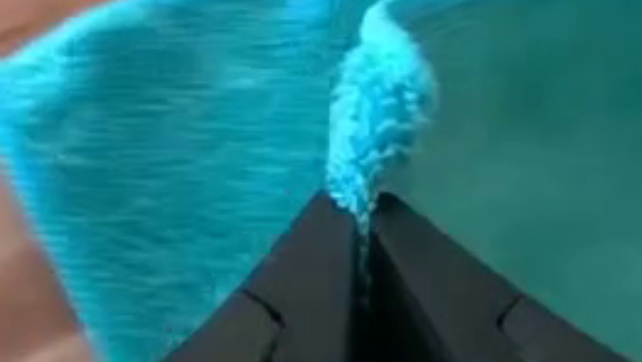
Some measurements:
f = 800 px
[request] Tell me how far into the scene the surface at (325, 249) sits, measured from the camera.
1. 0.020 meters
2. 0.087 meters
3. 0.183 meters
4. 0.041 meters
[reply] 2. 0.087 meters
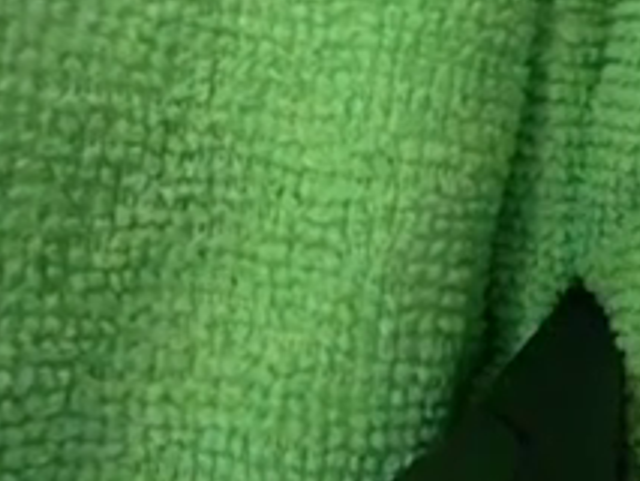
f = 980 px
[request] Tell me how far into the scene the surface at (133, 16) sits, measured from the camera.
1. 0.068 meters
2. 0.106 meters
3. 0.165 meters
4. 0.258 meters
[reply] 2. 0.106 meters
